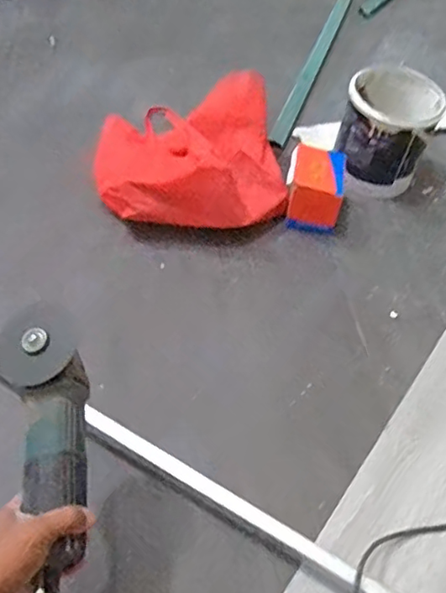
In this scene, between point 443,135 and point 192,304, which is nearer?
point 192,304

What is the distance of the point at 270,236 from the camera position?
1.063m

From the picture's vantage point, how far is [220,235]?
1.061 m

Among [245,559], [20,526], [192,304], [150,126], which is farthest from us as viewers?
[150,126]

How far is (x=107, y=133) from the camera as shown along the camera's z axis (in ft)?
3.730

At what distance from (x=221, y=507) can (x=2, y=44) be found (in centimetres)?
126.4

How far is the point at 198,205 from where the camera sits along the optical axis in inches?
39.09

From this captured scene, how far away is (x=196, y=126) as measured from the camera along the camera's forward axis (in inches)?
40.05

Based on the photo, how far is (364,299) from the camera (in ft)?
3.199

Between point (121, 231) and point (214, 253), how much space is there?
175mm

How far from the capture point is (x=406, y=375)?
2.955 ft

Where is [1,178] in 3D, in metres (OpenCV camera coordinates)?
(-0.437, -0.234, 1.145)

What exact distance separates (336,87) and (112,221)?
66.3 cm

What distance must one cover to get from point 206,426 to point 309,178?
0.465 m

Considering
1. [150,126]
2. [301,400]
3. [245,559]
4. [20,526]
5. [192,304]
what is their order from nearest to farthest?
[20,526]
[245,559]
[301,400]
[192,304]
[150,126]

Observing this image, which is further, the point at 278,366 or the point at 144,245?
the point at 144,245

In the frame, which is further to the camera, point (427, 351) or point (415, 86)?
point (415, 86)

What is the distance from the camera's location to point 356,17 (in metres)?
1.552

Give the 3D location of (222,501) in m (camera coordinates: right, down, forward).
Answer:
(-0.001, 0.267, 0.767)

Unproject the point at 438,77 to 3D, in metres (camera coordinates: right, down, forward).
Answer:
(0.535, -0.545, 1.405)

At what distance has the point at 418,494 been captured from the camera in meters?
0.790

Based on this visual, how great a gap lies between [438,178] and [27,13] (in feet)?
3.633

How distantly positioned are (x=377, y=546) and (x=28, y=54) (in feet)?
4.272
